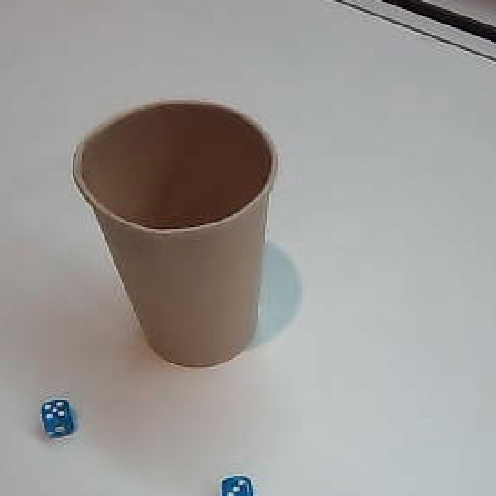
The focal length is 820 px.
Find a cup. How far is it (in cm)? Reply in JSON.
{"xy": [177, 175], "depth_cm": 35.2}
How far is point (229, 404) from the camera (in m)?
0.355
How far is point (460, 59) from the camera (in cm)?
49.1
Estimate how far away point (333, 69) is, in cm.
49.1
